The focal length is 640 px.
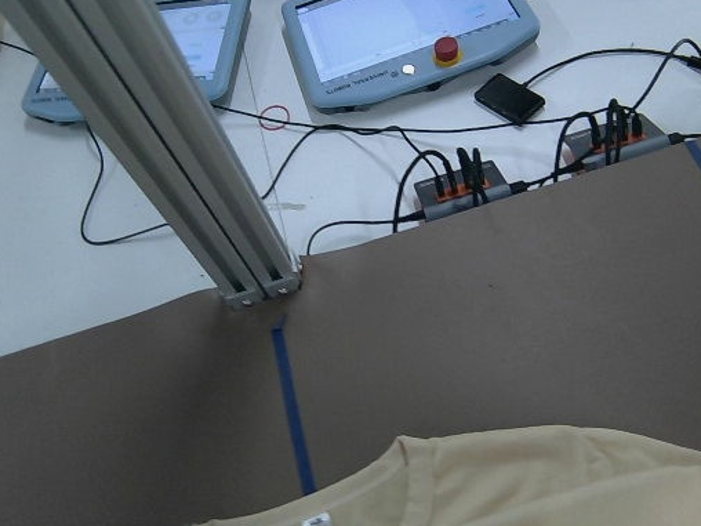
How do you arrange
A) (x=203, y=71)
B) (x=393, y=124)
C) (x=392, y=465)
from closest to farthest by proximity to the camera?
(x=392, y=465) → (x=393, y=124) → (x=203, y=71)

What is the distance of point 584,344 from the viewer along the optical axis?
0.490 metres

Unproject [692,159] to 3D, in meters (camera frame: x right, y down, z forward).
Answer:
(0.302, -0.092, 0.551)

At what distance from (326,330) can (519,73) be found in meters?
0.439

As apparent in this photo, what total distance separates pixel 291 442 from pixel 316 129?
1.405 ft

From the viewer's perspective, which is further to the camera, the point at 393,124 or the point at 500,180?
the point at 393,124

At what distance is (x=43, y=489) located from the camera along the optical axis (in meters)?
0.521

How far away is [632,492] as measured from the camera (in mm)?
415

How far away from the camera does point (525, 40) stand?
76.8cm

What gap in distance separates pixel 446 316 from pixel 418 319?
2.3 centimetres

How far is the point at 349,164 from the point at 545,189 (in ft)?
0.876

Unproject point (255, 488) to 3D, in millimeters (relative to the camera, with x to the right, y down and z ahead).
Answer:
(-71, 170, 486)

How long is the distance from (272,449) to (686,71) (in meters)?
0.629

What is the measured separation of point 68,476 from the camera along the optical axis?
521 millimetres

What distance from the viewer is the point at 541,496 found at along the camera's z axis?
0.440m

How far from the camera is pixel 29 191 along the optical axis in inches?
33.16

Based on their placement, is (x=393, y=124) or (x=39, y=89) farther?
(x=39, y=89)

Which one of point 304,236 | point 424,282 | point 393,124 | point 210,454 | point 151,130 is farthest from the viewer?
point 393,124

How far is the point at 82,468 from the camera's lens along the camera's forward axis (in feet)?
1.714

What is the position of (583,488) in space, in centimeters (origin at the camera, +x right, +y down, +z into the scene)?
(15.8, 15.3, 42.9)

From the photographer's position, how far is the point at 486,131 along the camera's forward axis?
2.436 ft

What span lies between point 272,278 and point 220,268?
49 millimetres

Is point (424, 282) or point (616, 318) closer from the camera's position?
point (616, 318)
